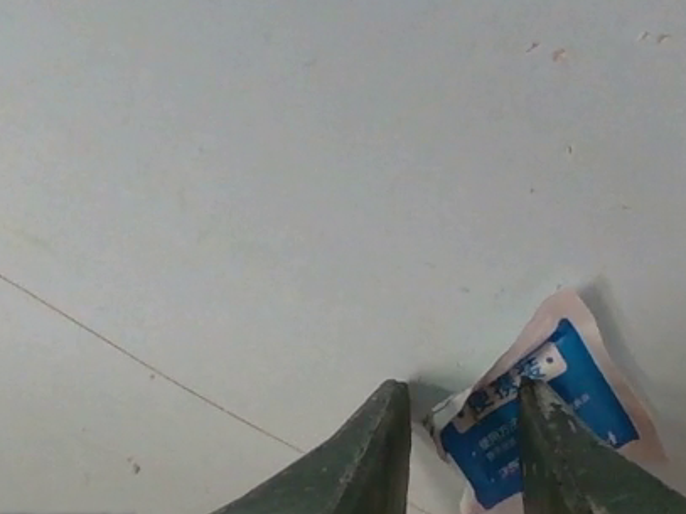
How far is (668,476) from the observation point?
150mm

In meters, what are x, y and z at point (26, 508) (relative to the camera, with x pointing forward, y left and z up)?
(0.168, 0.068, -0.055)

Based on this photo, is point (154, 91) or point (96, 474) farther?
point (96, 474)

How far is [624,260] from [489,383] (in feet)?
0.121

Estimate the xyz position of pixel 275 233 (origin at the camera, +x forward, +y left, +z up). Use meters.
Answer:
(0.139, 0.012, 0.004)

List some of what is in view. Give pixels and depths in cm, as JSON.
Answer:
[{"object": "crumpled sachet", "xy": [577, 381], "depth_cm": 14.2}]

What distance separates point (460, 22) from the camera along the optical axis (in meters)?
0.123

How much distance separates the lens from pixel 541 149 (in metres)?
0.128

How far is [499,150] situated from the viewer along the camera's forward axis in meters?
0.129

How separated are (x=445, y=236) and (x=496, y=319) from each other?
20mm

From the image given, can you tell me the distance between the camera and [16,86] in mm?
135

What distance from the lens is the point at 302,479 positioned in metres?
0.091

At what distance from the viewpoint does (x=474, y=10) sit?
12.2 cm

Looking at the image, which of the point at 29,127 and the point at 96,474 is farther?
the point at 96,474

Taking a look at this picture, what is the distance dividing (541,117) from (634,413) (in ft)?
0.215

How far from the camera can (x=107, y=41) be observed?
0.429 feet

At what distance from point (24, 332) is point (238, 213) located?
0.050m

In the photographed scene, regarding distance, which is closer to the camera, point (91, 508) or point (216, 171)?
point (216, 171)
